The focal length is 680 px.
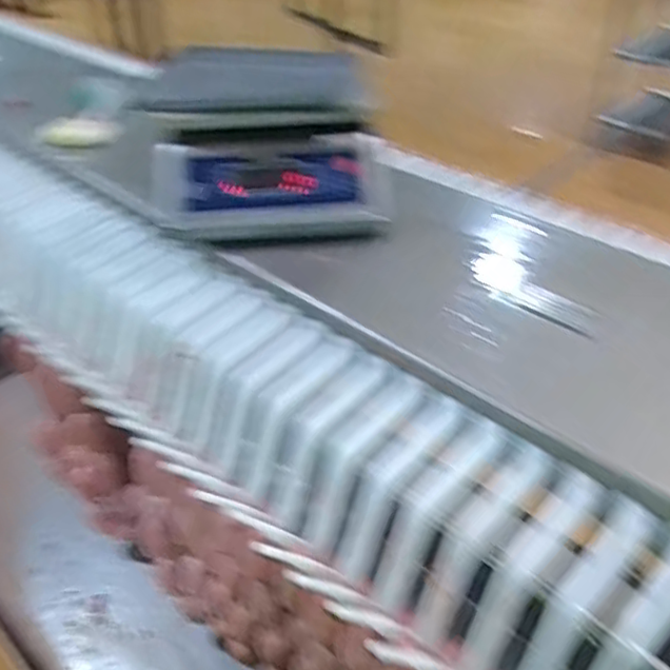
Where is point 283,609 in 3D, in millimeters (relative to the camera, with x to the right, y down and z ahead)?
(-43, 233, 578)

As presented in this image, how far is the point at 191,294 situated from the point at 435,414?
278mm

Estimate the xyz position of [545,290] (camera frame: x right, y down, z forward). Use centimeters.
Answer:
(21.5, -4.6, 69.6)

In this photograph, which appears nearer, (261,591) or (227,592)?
(261,591)

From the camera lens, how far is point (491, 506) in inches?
18.53

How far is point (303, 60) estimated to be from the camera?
761 millimetres

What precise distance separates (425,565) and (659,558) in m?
0.152

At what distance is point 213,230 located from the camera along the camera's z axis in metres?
0.679

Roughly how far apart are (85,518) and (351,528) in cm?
52.8

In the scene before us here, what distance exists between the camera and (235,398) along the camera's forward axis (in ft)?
1.992

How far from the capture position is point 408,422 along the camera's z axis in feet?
1.738

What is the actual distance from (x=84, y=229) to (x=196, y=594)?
1.396ft

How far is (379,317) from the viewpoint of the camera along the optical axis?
2.402 ft

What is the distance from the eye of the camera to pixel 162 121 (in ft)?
2.279

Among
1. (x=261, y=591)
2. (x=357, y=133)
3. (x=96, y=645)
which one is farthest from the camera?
(x=96, y=645)

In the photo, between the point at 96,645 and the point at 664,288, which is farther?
the point at 96,645

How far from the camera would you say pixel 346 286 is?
0.720m

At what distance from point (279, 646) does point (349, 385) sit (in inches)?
9.92

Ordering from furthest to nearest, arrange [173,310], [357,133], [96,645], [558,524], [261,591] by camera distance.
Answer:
[96,645] → [357,133] → [173,310] → [261,591] → [558,524]

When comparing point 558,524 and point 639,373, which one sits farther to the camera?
point 639,373

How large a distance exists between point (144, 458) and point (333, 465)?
230mm

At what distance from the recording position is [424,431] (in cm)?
52.2

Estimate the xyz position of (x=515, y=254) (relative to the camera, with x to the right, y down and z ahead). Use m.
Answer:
(0.185, -0.082, 0.696)
